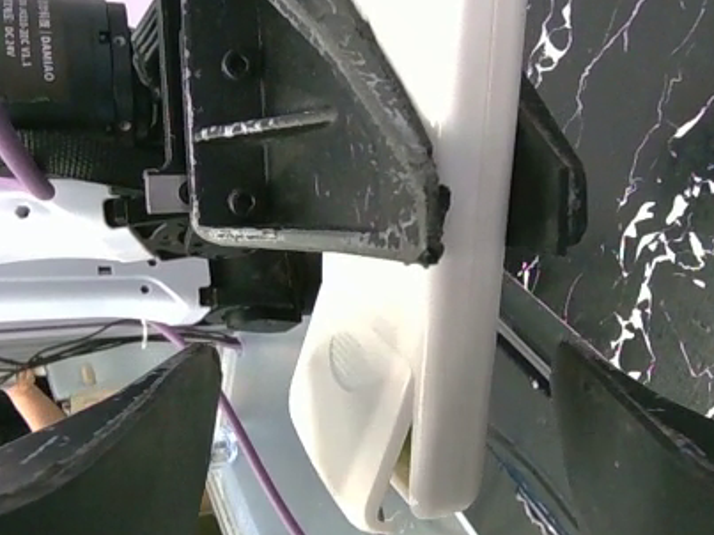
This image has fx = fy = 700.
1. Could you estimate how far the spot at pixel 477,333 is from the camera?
Maybe 0.114 m.
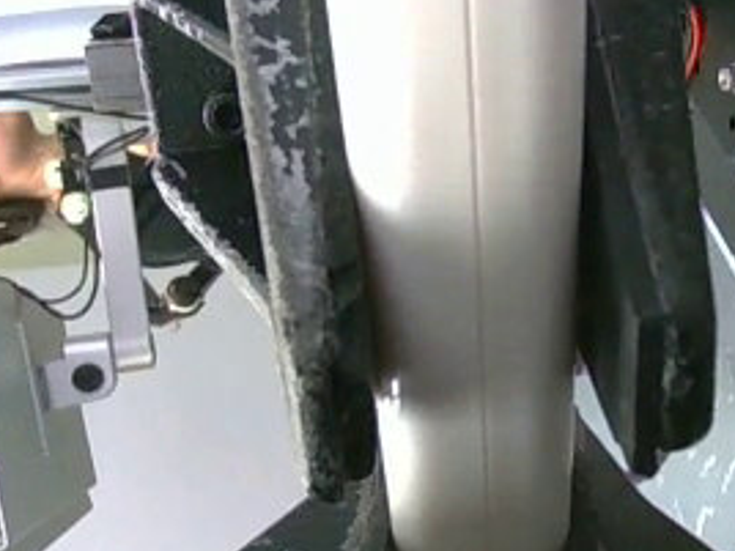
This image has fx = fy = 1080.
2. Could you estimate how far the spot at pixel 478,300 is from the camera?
Maybe 0.080 m.
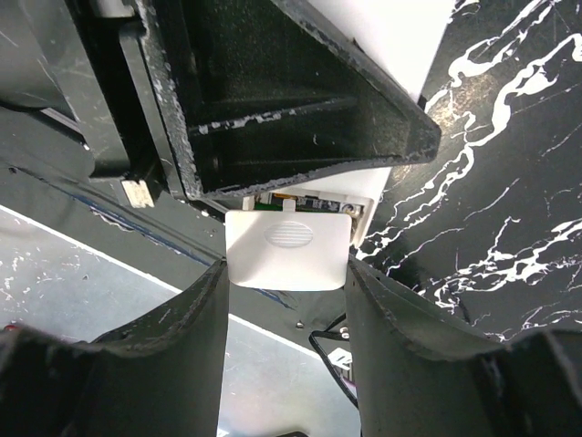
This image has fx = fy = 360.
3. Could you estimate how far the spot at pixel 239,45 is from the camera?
Maybe 0.096 m.
